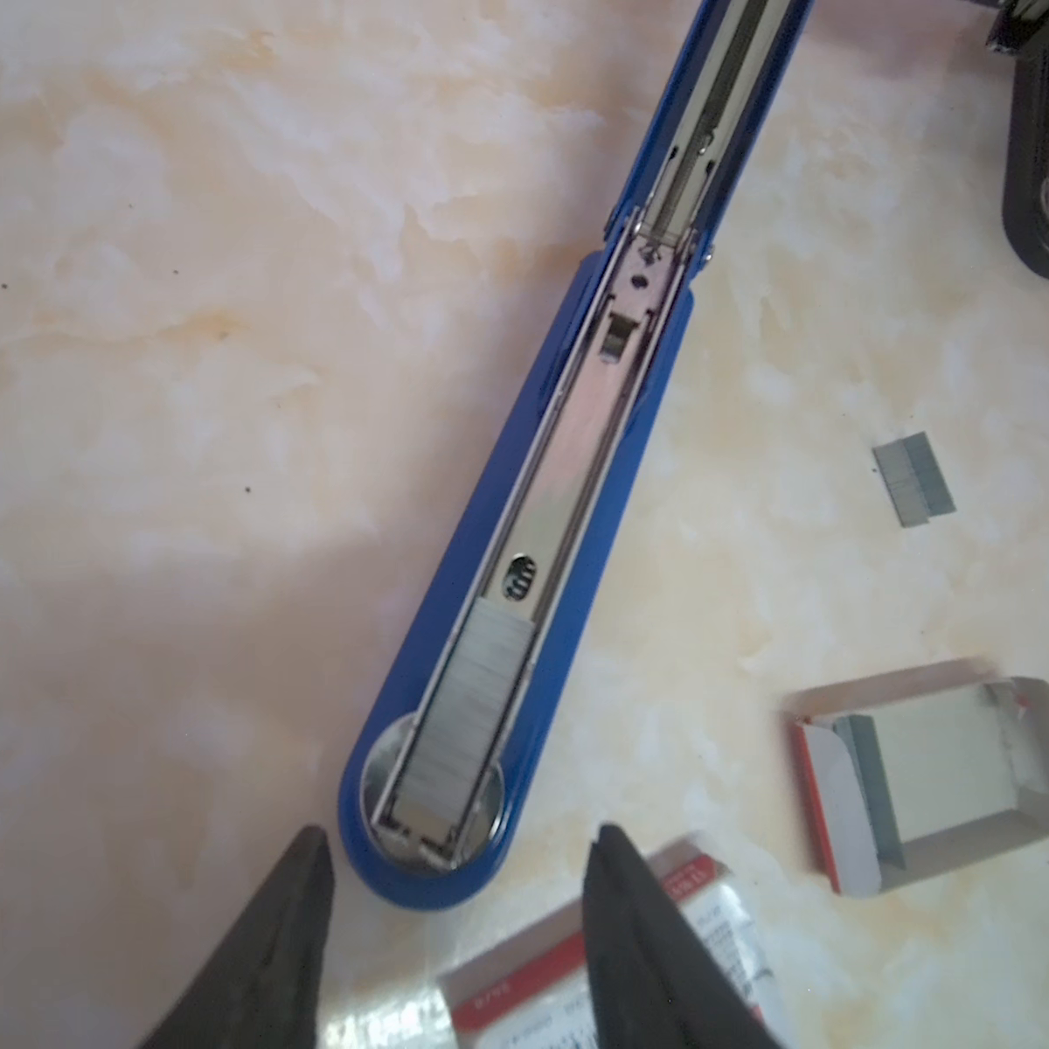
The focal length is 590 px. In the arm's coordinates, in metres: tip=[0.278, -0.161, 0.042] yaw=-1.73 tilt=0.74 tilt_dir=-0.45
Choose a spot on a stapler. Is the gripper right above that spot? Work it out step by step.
Stapler: pixel (435, 784)
Going straight down, the gripper lands at: (431, 838)
Error right in the image ≈ 0.001 m
Error up in the image ≈ 0.009 m
Image right, in the arm's axes = (cos(yaw), sin(yaw)) = (cos(-1.73), sin(-1.73)) = (-0.159, -0.987)
Image up, in the arm's axes = (-sin(yaw), cos(yaw)) = (0.987, -0.159)
Move = error right · image right + error up · image up = 0.001 · (-0.159, -0.987) + 0.009 · (0.987, -0.159) = (0.009, -0.002) m
Target = tip + move = (0.278, -0.161) + (0.009, -0.002) = (0.287, -0.163) m
Length of the move = √(0.009² + (-0.002)²) = 0.009 m
Lined up (within 0.02 m)? 0.009 < 0.02, so yes
